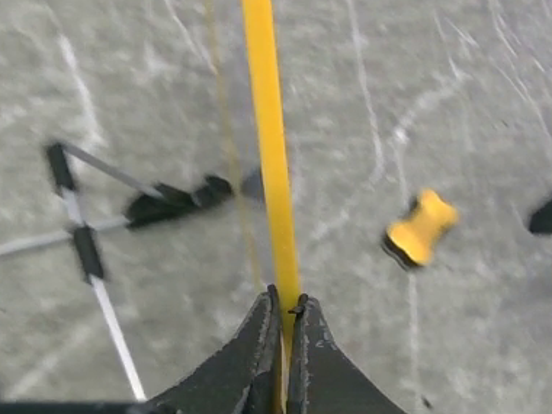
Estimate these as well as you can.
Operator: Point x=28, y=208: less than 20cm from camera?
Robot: No.
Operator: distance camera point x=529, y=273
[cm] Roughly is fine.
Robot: 48
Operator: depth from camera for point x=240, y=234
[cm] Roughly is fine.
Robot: 41
